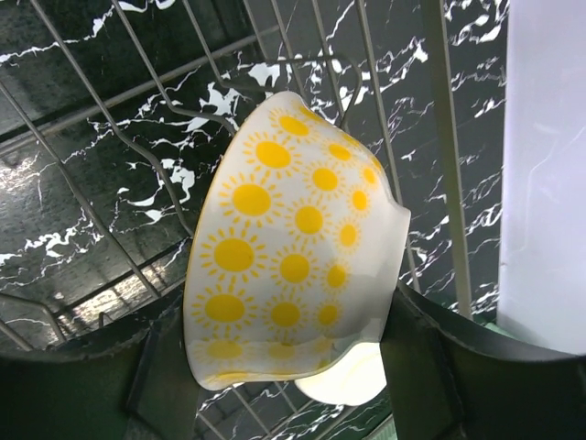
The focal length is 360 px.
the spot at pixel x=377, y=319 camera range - 0.109 m
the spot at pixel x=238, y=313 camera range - 0.100 m
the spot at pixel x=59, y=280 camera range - 0.213 m
